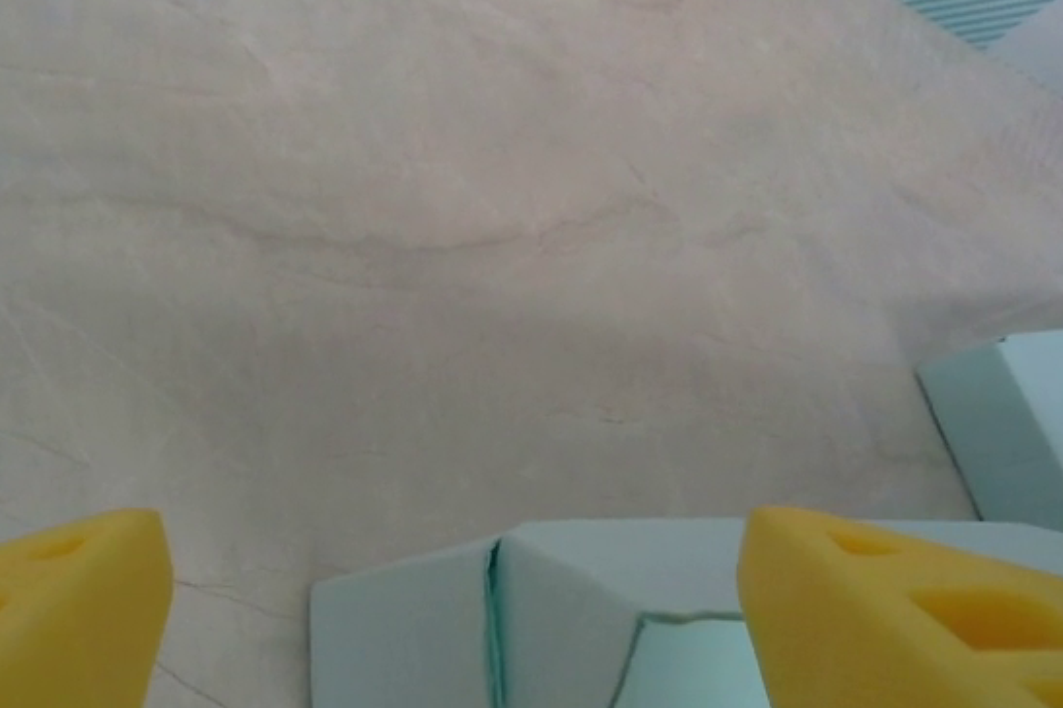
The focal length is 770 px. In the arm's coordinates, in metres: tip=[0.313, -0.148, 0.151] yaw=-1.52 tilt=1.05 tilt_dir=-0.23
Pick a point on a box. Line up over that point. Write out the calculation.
Box: pixel (585, 594)
Where the gripper would land: (228, 634)
Offset right in the image ≈ 0.032 m
Offset up in the image ≈ -0.002 m
Image right, in the arm's axes = (cos(yaw), sin(yaw)) = (cos(-1.52), sin(-1.52)) = (0.051, -0.999)
Image up, in the arm's axes = (-sin(yaw), cos(yaw)) = (0.999, 0.051)
Move = offset right × image right + offset up × image up = 0.032 × (0.051, -0.999) + (-0.002) × (0.999, 0.051) = (0.000, -0.032) m
Goal = tip + move = (0.313, -0.148) + (0.000, -0.032) = (0.313, -0.180) m
Distance to move = √(0.000² + (-0.032)²) = 0.032 m
Lined up before the move (within 0.02 m)? 0.032 ≥ 0.02, so no
